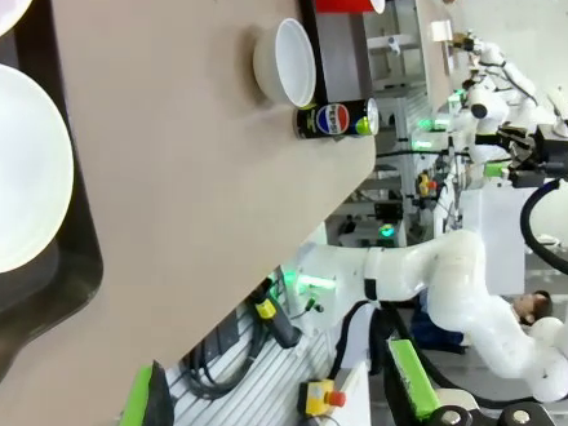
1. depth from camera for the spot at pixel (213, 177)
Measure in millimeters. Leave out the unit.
495
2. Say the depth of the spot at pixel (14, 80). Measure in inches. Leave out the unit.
8.7
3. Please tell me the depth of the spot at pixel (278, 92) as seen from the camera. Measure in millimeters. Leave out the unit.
541
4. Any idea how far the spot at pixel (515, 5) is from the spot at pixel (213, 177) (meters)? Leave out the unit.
4.799
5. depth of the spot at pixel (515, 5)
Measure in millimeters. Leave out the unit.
4064
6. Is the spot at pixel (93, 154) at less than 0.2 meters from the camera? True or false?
false
